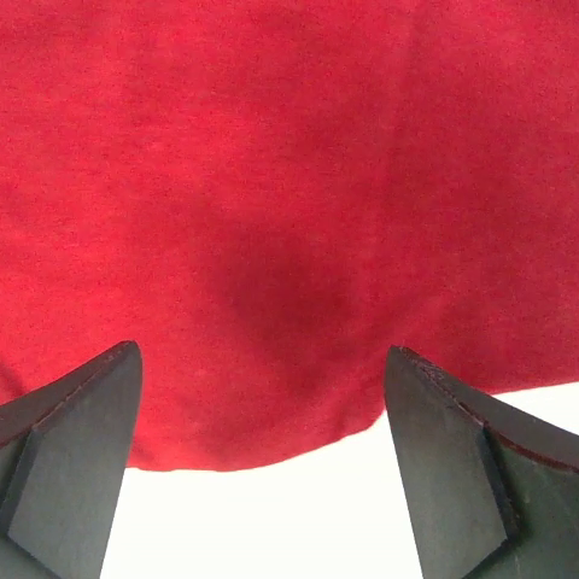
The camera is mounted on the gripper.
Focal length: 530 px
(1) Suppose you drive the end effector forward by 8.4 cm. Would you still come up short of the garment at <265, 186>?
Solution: No.
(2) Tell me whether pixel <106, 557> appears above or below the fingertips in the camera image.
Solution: Below.
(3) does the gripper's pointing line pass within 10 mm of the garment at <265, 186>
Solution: No.
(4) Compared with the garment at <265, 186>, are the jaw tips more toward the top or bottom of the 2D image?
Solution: Bottom.
